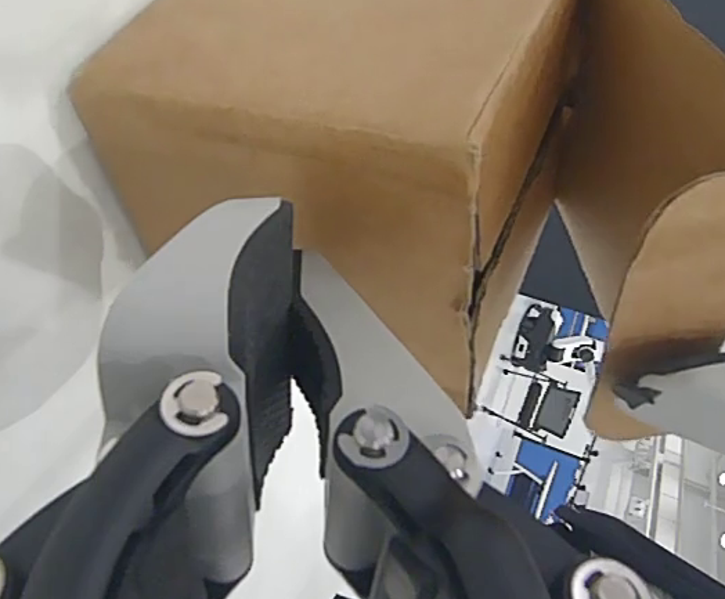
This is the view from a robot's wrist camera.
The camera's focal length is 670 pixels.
Is the spot at pixel <204, 342> or is the spot at pixel <621, 75> the farther one from the camera? Use a full sentence.
=> Between the spot at pixel <204, 342> and the spot at pixel <621, 75>, the object deeper in the scene is the spot at pixel <621, 75>.
Is the spot at pixel <35, 436> or is the spot at pixel <446, 33> the farther one from the camera? Use a full sentence.
=> Between the spot at pixel <35, 436> and the spot at pixel <446, 33>, the object deeper in the scene is the spot at pixel <35, 436>.
Guess how far the spot at pixel <32, 2> is from the lens. Round it. Use a full sentence.
=> By my estimate, the spot at pixel <32, 2> is 4 in from the camera.
Estimate the distance between the camera and the spot at pixel <245, 31>. Round it. Use a full sentence.
=> The image puts the spot at pixel <245, 31> at a depth of 5 in.
distance from camera to the spot at pixel <466, 6>? Round it. Use a full sentence.
=> The camera sees the spot at pixel <466, 6> at a depth of 5 in.
